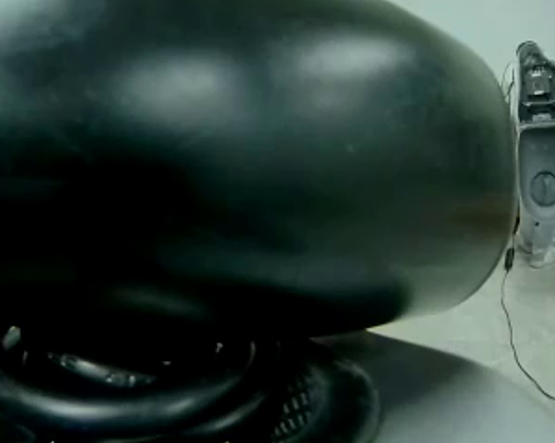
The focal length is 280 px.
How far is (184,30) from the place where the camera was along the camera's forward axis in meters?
0.053

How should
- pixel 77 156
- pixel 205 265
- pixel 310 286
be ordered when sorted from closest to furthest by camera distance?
pixel 77 156
pixel 205 265
pixel 310 286

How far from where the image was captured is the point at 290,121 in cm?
6.9

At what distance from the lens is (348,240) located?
0.294 feet

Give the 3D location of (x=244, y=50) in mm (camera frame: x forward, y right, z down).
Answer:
(60, -5, -40)

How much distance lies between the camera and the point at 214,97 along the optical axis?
0.058 metres

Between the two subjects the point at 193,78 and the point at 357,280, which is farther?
the point at 357,280

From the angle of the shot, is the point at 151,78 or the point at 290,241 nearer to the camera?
the point at 151,78

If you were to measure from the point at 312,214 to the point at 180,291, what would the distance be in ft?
0.132

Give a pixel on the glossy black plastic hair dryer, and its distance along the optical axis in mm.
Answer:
(158, 138), 54 mm

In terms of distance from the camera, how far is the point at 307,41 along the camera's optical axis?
69mm

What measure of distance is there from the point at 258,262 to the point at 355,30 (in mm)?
73

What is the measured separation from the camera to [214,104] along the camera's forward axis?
0.191 feet

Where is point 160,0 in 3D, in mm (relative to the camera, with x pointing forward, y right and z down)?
(49, -23, -51)

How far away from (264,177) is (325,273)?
4.0cm

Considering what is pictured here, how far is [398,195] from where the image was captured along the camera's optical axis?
93 mm

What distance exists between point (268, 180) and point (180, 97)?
2.8cm

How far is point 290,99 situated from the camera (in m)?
0.068
